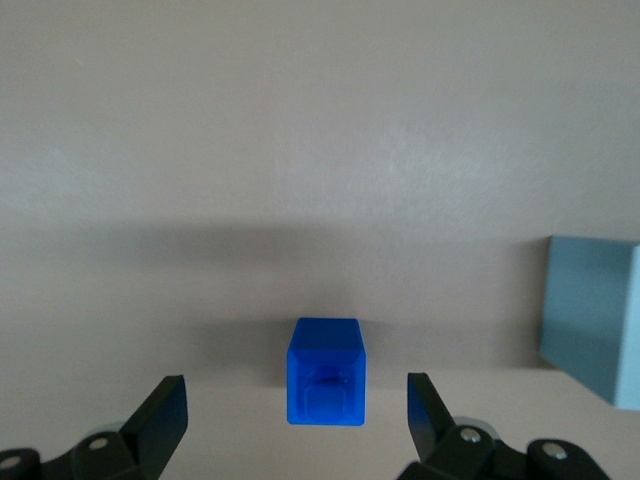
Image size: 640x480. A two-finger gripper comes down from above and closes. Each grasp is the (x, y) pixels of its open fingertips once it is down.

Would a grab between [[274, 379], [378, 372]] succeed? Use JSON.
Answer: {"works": true}

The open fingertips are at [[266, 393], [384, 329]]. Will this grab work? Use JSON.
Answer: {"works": true}

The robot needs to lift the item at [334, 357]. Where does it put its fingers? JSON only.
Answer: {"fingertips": [[275, 367], [379, 370]]}

